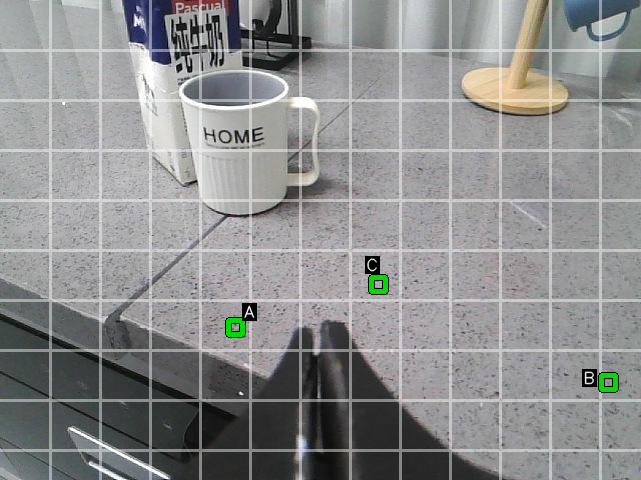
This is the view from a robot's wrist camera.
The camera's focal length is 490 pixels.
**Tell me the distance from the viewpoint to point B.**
0.280 meters, roughly.

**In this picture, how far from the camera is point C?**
Roughly 0.343 meters.

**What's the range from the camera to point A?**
About 0.310 meters from the camera.

